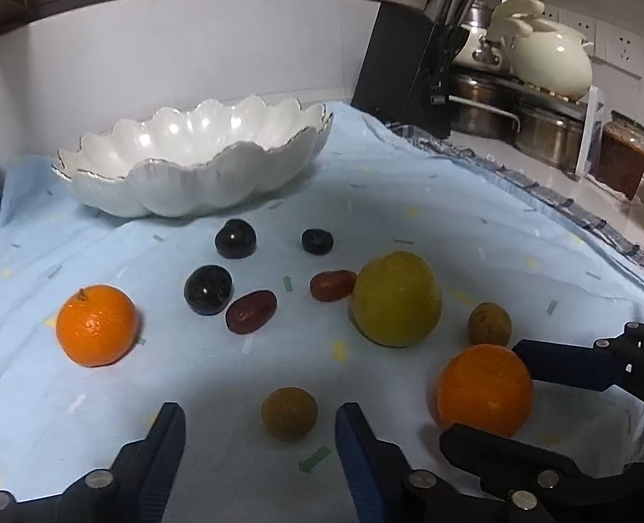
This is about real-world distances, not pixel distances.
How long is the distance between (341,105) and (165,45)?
0.952 ft

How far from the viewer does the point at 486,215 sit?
1.063 ft

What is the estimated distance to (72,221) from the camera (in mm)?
311

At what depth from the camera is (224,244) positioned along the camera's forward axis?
24.1 centimetres

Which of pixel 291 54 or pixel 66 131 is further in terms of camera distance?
pixel 291 54

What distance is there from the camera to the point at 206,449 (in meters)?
0.130

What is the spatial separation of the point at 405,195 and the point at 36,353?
333 mm

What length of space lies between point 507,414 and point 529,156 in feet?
2.003

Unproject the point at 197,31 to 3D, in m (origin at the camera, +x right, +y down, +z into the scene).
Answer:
(-0.157, -0.341, 0.424)

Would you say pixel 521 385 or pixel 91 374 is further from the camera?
pixel 91 374

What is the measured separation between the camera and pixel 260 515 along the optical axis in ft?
0.356

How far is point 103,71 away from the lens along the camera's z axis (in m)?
0.366

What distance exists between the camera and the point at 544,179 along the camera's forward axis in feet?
1.544

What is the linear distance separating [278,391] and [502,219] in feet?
0.924

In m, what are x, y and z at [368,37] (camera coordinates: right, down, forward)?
(0.111, -0.449, 0.623)

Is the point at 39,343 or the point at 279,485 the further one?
the point at 39,343

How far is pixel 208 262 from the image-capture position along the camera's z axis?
0.244 metres

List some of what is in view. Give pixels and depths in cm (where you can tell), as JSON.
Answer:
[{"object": "white scalloped bowl", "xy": [194, 159]}, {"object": "jar", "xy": [621, 156]}, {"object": "yellow-green fruit", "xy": [397, 299], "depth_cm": 17.0}, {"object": "black knife block", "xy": [418, 71], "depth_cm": 49.4}]
